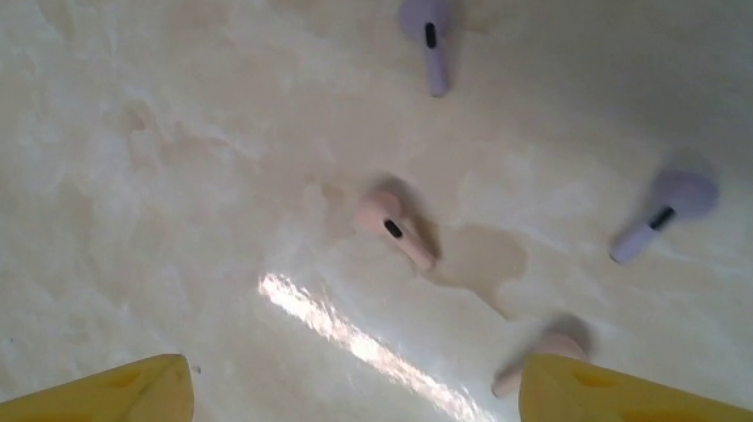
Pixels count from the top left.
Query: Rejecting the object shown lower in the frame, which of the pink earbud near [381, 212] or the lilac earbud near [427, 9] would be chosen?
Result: the lilac earbud
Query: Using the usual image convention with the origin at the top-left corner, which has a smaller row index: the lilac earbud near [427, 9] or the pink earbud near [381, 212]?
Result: the lilac earbud
